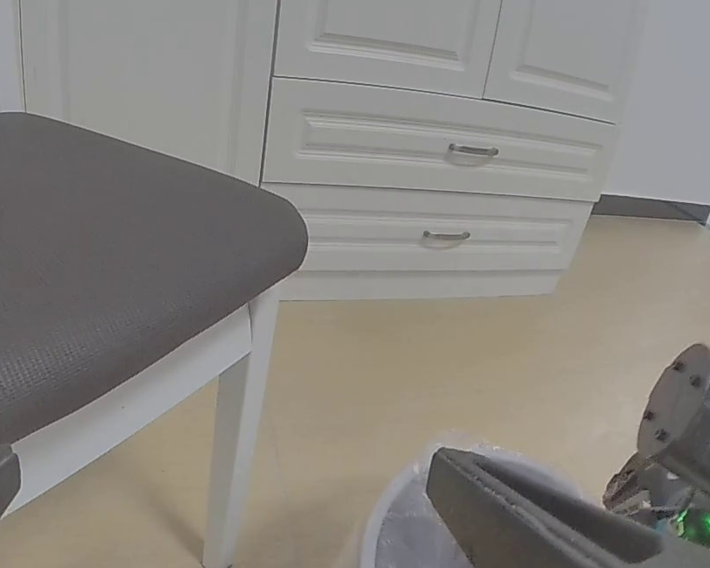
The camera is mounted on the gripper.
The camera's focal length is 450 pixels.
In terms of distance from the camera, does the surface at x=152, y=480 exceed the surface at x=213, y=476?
yes
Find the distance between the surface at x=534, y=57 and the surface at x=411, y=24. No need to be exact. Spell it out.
twenty-seven centimetres
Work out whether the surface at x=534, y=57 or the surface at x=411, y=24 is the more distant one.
the surface at x=534, y=57
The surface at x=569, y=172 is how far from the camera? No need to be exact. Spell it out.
ninety-eight centimetres
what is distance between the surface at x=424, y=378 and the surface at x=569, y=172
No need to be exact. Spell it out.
fifty-five centimetres
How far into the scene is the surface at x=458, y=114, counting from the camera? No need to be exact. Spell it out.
eighty-one centimetres
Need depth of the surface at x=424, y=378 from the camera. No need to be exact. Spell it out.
eighty-three centimetres
